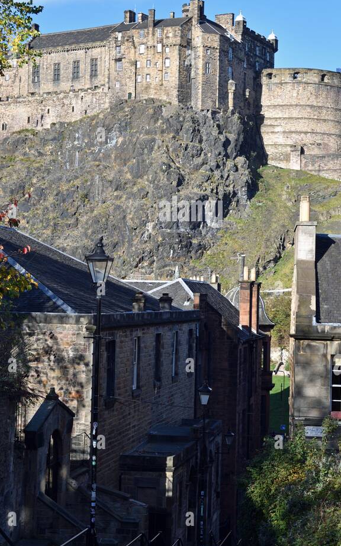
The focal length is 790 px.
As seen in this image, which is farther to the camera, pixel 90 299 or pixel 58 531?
pixel 90 299

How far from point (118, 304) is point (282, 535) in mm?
10802

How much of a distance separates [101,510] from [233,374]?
684 inches

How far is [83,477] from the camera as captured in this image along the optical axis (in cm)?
2076

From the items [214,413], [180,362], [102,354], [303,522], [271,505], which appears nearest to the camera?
[303,522]

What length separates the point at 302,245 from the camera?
2448cm

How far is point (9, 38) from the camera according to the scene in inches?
734

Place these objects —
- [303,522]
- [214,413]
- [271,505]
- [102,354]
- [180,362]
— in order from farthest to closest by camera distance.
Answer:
[214,413] → [180,362] → [102,354] → [271,505] → [303,522]

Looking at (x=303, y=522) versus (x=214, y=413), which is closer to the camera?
(x=303, y=522)

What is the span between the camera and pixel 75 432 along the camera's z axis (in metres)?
20.4

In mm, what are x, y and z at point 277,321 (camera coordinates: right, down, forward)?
(10163, 4612, 75468)

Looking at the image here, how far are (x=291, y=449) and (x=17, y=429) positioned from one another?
21.4ft

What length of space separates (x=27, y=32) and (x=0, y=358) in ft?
26.0

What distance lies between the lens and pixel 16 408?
19.2 meters

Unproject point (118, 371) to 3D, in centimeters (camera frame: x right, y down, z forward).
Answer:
(-148, 278, 2265)

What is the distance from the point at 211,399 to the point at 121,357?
14.3 meters

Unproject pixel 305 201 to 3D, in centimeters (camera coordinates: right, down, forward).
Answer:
(460, -244, 2689)

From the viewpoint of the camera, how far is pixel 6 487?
59.1 feet

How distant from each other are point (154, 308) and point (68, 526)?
11880 mm

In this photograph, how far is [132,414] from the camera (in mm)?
24380

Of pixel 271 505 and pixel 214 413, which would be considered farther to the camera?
pixel 214 413

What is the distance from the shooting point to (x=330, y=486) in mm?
16152

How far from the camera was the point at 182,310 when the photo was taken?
102 ft
